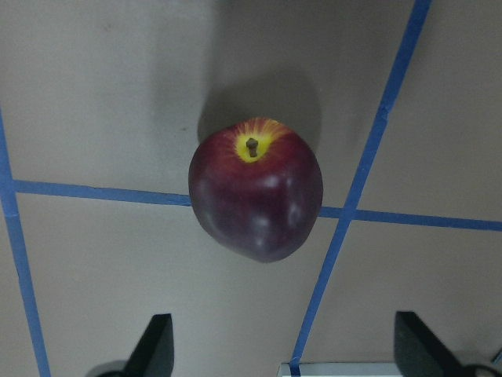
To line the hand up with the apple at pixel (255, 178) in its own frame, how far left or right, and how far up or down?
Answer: Left: 1.2 cm, up: 6.0 cm
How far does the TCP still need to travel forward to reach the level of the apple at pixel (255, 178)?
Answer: Approx. 3.1 cm
